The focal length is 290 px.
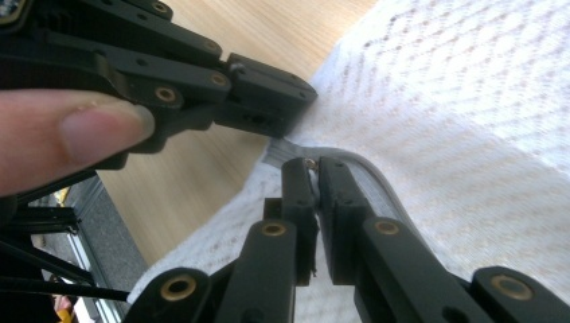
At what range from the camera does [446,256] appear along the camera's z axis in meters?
0.103

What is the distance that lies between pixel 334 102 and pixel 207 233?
0.087m

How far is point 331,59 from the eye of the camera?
5.11 inches

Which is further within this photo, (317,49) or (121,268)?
(121,268)

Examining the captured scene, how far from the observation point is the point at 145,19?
0.096 m

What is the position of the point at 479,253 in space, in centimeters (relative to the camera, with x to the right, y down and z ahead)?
(6.6, 3.2, 9.9)

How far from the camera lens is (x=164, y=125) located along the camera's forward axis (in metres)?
0.081

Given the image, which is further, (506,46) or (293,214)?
(506,46)

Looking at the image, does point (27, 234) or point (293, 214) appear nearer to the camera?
point (293, 214)

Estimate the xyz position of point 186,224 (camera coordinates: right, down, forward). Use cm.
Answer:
(-5.3, 3.4, 15.7)

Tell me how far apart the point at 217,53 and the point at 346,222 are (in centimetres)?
7.6

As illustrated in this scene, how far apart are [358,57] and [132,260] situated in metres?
1.115

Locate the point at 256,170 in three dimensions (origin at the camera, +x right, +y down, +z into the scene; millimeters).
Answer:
(-13, 4, 138)

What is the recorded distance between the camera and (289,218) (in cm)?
7.6

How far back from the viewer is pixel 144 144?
0.269 ft

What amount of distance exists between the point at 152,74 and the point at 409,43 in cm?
9.8

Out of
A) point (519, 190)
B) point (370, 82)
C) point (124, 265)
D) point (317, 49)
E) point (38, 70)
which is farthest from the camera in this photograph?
point (124, 265)

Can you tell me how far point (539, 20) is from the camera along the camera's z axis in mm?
100

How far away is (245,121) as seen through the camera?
0.370ft

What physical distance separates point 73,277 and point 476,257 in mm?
1269

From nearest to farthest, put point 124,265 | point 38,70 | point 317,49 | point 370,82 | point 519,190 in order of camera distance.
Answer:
1. point 38,70
2. point 519,190
3. point 370,82
4. point 317,49
5. point 124,265

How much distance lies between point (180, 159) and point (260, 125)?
6.9 centimetres

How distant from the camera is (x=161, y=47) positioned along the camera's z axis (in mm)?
99
